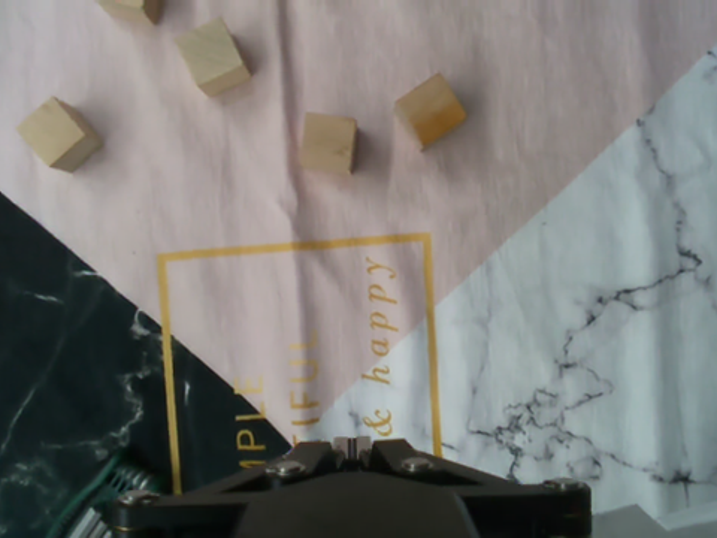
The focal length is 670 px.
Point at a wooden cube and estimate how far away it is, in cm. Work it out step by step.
Pixel: (427, 109)
Edges: (406, 127), (454, 94)
Span in the image = sqrt((454 - 406)**2 + (127 - 94)**2) = 58 px
Real span ~ 3.3 cm
Depth = focal length * real span / span in the image = 670 * 3.3 / 58 = 38.1 cm
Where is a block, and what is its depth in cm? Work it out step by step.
Pixel: (56, 132)
Edges: (37, 155), (81, 117)
Span in the image = sqrt((81 - 37)**2 + (155 - 117)**2) = 58 px
Real span ~ 3.3 cm
Depth = focal length * real span / span in the image = 670 * 3.3 / 58 = 38.1 cm
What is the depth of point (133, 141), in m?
0.42
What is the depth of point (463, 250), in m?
0.42
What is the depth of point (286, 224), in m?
0.42
